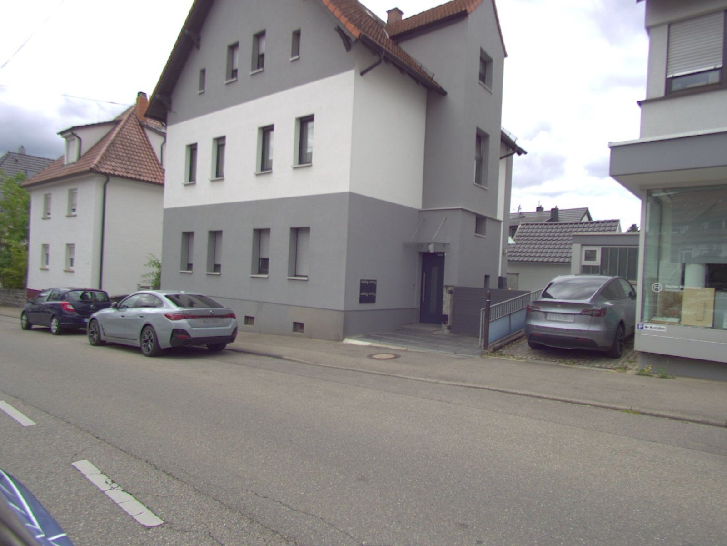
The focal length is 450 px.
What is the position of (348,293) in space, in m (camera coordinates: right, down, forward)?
(-0.38, 0.55, 12.34)

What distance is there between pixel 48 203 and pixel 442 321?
25.6 meters

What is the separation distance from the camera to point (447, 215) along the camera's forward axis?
567 inches

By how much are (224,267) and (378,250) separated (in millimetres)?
5762

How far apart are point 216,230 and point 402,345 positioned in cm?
824

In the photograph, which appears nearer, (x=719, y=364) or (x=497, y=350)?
(x=719, y=364)

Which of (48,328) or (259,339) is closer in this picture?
(259,339)

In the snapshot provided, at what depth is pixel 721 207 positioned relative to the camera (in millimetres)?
7709

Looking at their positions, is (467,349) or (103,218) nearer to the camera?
(467,349)

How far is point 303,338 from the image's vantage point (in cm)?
1313

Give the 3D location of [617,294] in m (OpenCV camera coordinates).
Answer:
(6.09, 0.50, 10.63)

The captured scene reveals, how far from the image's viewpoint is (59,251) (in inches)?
1020

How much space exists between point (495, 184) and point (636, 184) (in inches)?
329

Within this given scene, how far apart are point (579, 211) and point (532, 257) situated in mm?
30358

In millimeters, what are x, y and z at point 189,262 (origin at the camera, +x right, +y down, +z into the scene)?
(-6686, -391, 17745)

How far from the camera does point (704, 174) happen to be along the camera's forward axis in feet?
23.7

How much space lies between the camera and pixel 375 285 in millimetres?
13120

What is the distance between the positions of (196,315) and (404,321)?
6.76m

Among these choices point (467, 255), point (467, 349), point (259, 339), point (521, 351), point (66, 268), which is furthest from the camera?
point (66, 268)

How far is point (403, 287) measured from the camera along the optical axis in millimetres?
14403

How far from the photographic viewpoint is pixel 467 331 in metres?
13.6

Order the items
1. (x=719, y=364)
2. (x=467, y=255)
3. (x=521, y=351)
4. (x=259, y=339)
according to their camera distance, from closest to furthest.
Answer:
(x=719, y=364)
(x=521, y=351)
(x=259, y=339)
(x=467, y=255)

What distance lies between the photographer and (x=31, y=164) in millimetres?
46428
